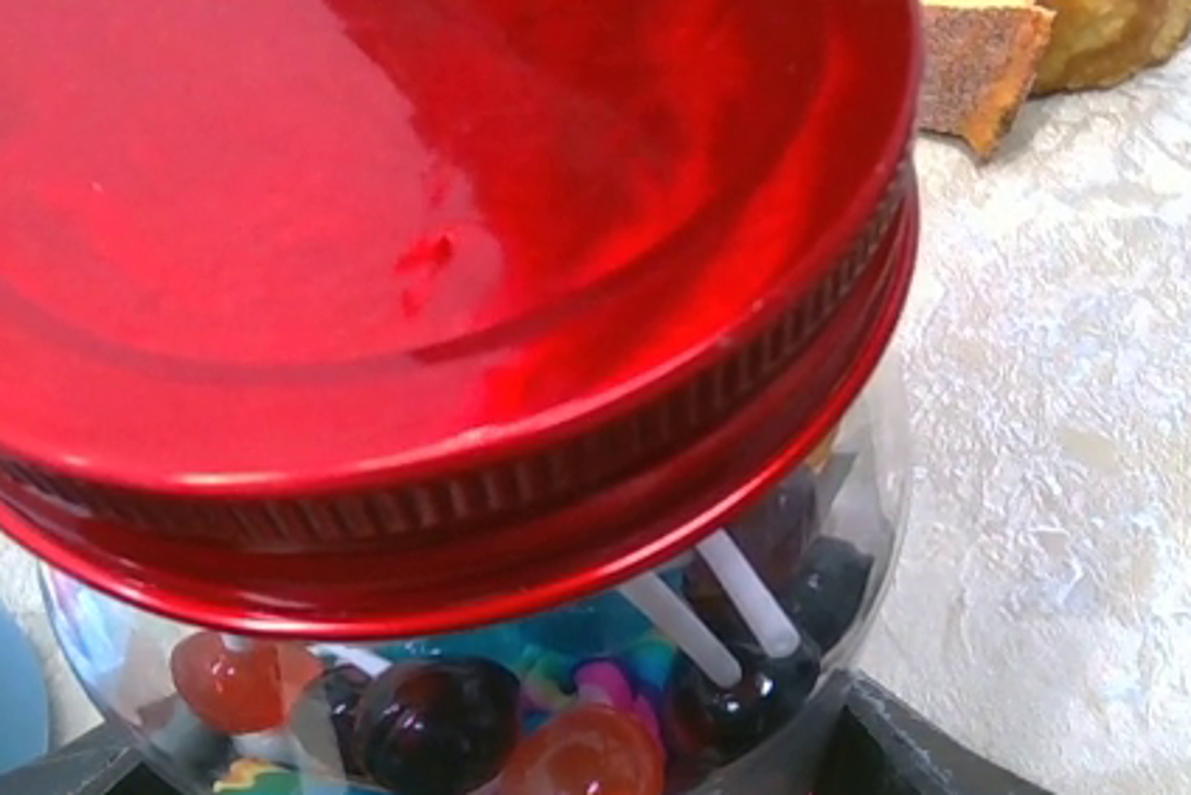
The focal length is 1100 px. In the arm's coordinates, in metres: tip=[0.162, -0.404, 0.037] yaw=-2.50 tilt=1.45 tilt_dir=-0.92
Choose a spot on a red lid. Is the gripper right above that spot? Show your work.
Red lid: pixel (360, 231)
Going straight down, the gripper lands at: (539, 689)
Gap right in the picture ≈ 0.004 m
Gap up in the picture ≈ -0.020 m (as if seen from straight overhead; perspective puts the point's pixel above the landing spot)
Picture right, in the arm's axes = (cos(yaw), sin(yaw)) = (cos(-2.50), sin(-2.50)) = (-0.801, -0.598)
Picture up, in the arm's axes = (-sin(yaw), cos(yaw)) = (0.598, -0.801)
Move = gap right × picture right + gap up × picture up = 0.004 × (-0.801, -0.598) + (-0.020) × (0.598, -0.801) = (-0.015, 0.014) m
Target = tip + move = (0.162, -0.404) + (-0.015, 0.014) = (0.147, -0.390) m
Distance to move = √((-0.015)² + 0.014²) = 0.021 m
Lined up (within 0.02 m)? 0.021 ≥ 0.02, so no
